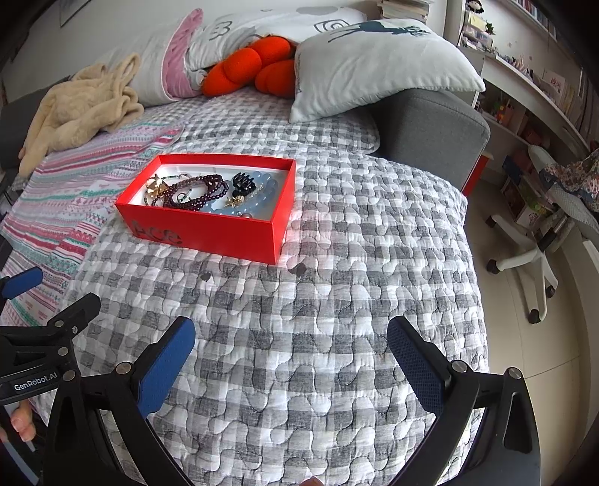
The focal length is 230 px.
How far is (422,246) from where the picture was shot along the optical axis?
22.9cm

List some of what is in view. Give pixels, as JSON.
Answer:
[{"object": "white pillow", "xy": [378, 60]}, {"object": "office chair", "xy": [545, 241]}]

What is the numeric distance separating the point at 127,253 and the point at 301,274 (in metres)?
0.201

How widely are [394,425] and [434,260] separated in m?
0.173

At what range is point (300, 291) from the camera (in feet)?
0.648

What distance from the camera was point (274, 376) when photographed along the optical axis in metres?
0.153

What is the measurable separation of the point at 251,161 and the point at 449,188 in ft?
1.068

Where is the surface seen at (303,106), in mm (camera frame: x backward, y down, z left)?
(-398, -297, -22)

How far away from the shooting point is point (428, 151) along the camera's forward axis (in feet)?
1.088

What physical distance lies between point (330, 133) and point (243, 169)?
0.258 metres

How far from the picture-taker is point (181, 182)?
0.221m

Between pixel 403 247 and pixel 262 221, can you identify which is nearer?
pixel 262 221

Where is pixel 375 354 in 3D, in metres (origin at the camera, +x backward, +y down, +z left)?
(-0.164, 0.082, -0.067)

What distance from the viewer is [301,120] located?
1.401ft

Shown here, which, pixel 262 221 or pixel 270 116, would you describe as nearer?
pixel 262 221

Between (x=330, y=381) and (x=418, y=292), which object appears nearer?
(x=330, y=381)

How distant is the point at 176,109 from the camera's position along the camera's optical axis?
24.57 inches

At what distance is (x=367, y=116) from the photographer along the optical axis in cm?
48.4
